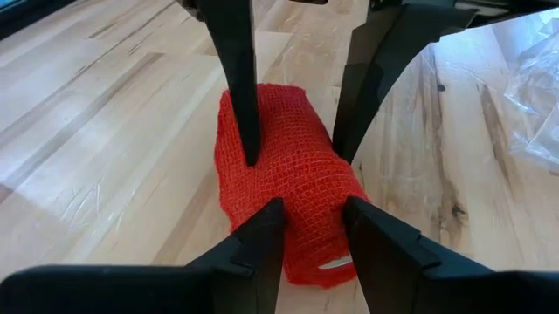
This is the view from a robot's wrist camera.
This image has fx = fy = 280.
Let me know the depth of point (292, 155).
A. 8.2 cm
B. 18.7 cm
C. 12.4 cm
C
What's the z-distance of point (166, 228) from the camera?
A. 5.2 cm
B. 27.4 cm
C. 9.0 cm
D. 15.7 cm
D
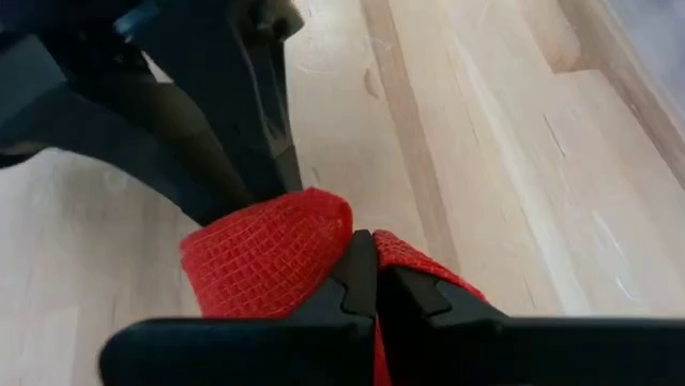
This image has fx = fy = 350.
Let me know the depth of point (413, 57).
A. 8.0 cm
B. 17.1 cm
B
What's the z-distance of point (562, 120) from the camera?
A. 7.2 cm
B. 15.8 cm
B
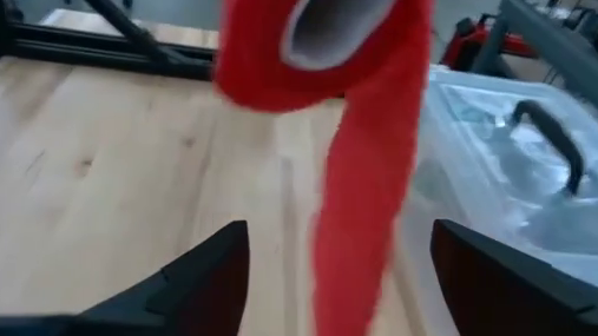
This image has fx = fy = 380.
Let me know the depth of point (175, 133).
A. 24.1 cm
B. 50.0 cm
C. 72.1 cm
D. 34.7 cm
B
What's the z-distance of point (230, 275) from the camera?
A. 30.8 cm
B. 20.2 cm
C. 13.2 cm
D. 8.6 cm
D
